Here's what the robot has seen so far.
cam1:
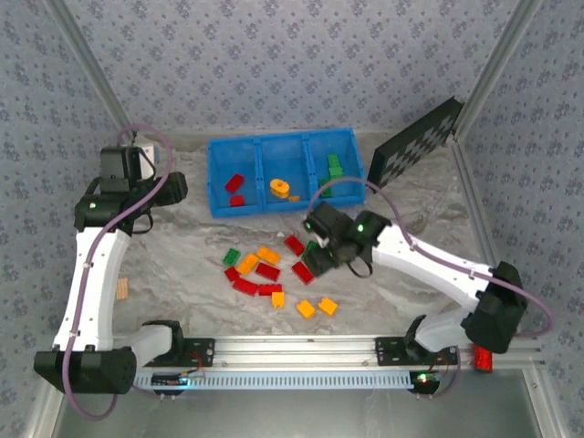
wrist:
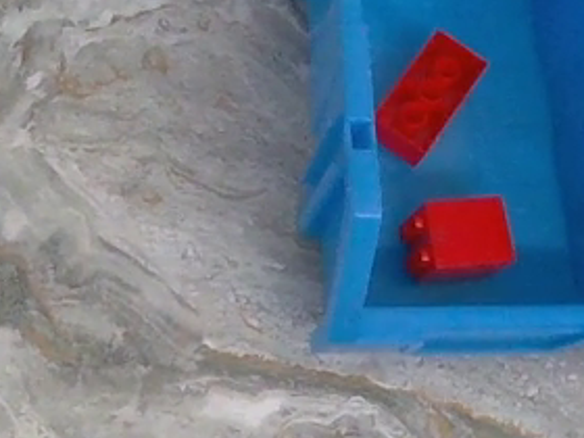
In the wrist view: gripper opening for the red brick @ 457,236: 5 cm
